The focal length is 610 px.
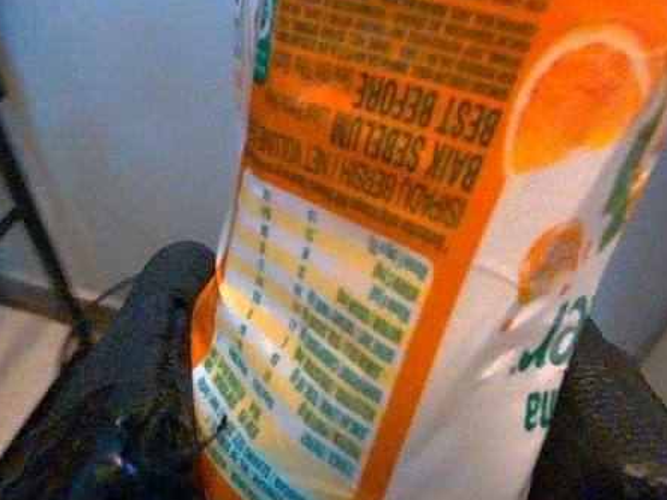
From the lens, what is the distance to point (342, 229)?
0.058m

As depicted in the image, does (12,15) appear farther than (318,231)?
Yes

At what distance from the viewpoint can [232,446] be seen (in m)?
0.062

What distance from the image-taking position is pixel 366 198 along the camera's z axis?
0.057 meters

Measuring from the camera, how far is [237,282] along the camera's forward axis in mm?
63

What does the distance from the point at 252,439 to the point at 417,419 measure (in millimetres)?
16

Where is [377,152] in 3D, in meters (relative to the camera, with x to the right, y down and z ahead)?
(0.004, -0.009, 0.057)

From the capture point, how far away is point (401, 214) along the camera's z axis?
0.187ft

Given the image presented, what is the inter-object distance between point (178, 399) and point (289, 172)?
0.025 metres

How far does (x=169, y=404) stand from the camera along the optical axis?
6.0 cm

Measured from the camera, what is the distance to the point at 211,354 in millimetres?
64

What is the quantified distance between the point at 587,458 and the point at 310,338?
0.029 metres

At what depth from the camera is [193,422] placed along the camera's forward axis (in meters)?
0.063

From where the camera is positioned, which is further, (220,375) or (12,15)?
(12,15)

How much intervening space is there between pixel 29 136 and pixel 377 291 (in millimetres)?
797

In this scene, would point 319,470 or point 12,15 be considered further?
point 12,15

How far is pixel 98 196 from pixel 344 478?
79.4 centimetres

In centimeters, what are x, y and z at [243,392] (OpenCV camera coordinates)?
(-0.9, 1.4, 6.1)

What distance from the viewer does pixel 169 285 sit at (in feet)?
0.244

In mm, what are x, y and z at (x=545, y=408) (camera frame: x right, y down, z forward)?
(20, 15, 63)

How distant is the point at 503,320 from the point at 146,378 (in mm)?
35
